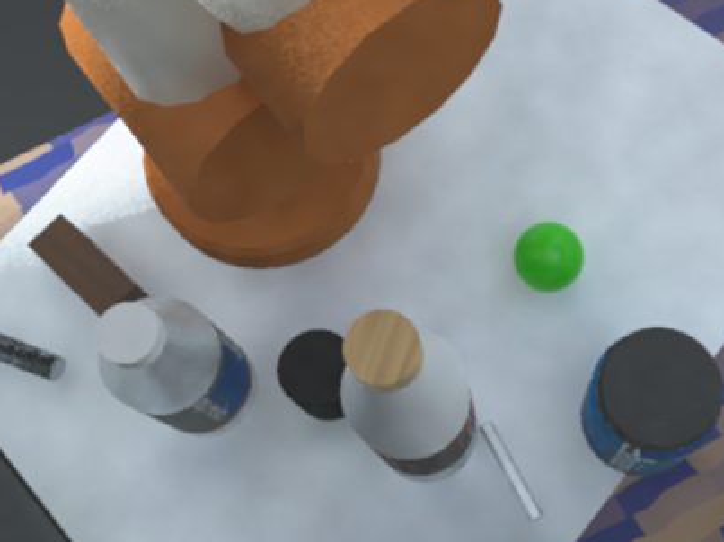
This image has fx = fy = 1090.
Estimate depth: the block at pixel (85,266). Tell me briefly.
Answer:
Estimated at 66 cm.
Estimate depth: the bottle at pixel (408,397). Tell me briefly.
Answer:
Estimated at 45 cm.
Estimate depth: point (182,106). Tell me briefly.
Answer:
Estimated at 52 cm.
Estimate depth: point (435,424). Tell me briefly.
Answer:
Estimated at 49 cm.
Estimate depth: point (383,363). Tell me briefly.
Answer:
Estimated at 42 cm.
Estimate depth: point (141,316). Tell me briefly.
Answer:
Estimated at 53 cm.
